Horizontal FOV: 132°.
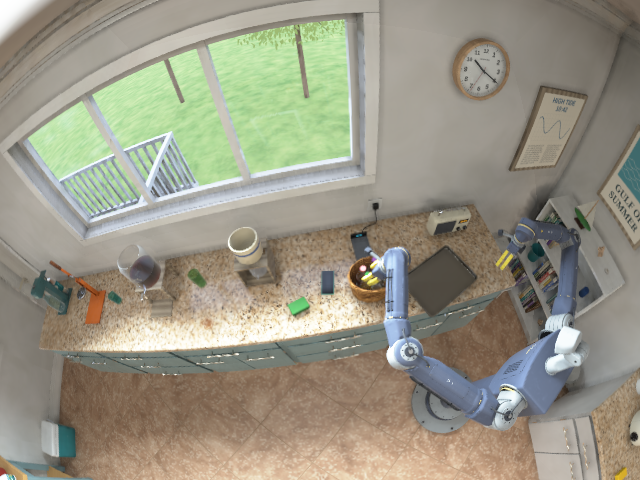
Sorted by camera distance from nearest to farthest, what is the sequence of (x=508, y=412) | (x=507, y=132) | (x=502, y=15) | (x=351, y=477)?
(x=508, y=412) → (x=502, y=15) → (x=507, y=132) → (x=351, y=477)

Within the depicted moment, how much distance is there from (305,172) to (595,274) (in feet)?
6.304

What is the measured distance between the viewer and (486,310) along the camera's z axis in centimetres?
214.2

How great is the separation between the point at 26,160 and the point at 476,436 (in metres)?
3.520

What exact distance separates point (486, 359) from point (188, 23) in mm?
2816

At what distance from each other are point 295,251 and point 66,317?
191.1cm

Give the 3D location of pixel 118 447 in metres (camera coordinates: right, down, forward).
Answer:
(-1.910, 1.967, 1.605)

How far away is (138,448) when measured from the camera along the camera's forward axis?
1.627 metres

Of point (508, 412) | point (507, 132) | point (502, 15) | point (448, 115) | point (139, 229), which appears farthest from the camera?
point (139, 229)

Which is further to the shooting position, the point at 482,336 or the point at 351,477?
the point at 482,336

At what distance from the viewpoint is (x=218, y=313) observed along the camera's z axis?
143.1 cm

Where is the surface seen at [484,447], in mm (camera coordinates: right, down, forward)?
(1285, 1621, 1469)

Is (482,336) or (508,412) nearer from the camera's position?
(508,412)

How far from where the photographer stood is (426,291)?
1.388m

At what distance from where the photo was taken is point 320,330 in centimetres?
133.3

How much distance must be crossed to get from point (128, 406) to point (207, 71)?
9.227 feet

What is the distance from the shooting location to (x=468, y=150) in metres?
1.323

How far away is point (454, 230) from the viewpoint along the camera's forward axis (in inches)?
61.23

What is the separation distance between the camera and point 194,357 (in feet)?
5.062

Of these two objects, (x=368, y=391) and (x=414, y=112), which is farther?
(x=368, y=391)

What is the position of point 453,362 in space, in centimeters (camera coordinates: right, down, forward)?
(108.8, 99.9, 193.4)

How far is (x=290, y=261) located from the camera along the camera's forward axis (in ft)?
5.201

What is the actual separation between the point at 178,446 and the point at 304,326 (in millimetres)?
1753
